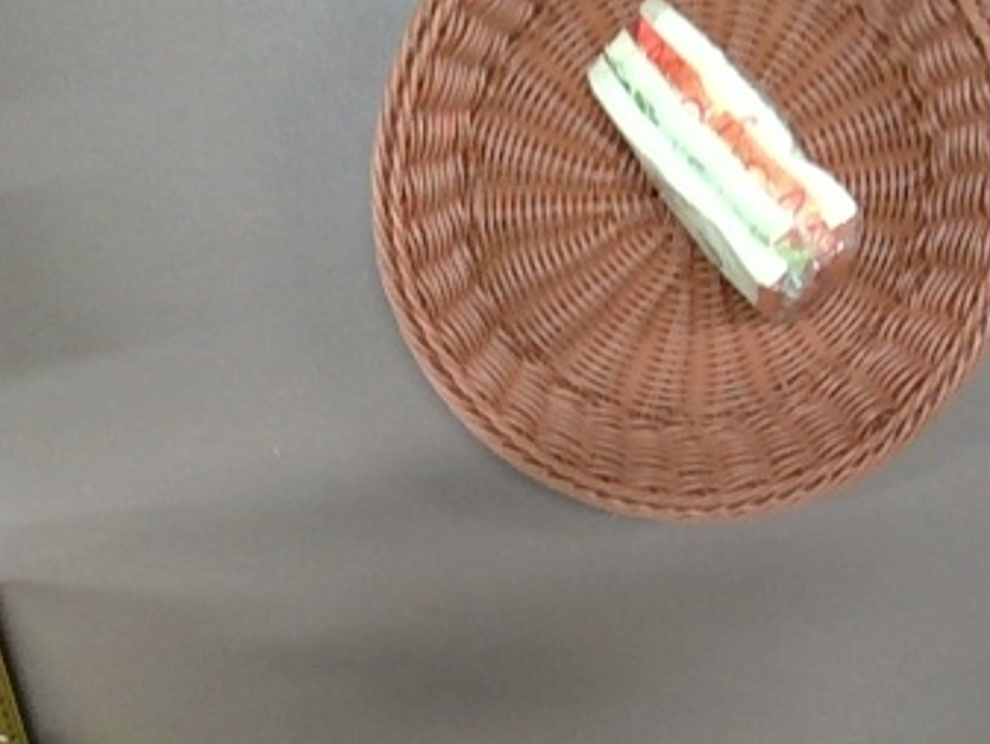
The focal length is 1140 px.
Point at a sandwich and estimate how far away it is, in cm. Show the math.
Pixel: (718, 148)
Opposite edges: (664, 199), (771, 106)
Size in the image = √((771 − 664)² + (199 − 106)²) = 142 px
Real size ≈ 5.5 cm
Distance = focal length × real size ÷ size in the image = 1140 × 5.5 ÷ 142 = 44.2 cm
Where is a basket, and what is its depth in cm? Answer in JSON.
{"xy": [515, 319], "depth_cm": 56.2}
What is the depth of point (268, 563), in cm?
61.2
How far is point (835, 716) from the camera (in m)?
0.64
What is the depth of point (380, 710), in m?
0.64
